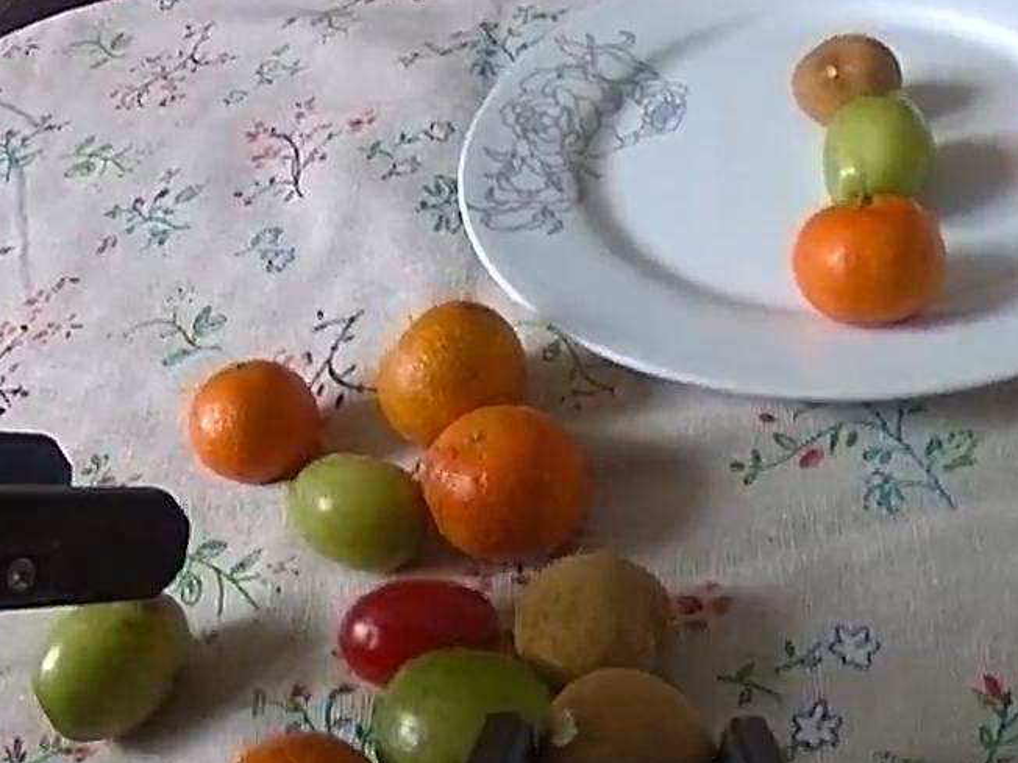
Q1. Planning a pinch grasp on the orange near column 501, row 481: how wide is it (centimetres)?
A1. Just about 3.3 cm.

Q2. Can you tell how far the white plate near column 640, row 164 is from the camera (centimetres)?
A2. The depth is 31.3 cm.

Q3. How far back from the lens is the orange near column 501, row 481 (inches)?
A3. It's about 8.8 in away.

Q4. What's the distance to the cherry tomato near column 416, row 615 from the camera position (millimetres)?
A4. Maybe 214 mm.

